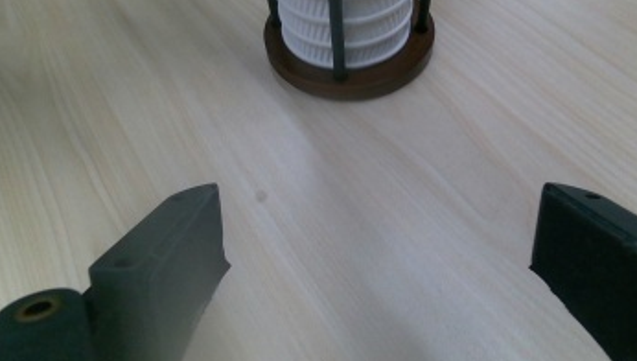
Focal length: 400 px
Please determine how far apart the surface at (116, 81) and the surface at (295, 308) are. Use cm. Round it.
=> 19
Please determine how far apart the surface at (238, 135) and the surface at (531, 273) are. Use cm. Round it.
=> 16
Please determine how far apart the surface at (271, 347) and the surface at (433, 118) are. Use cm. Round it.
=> 14
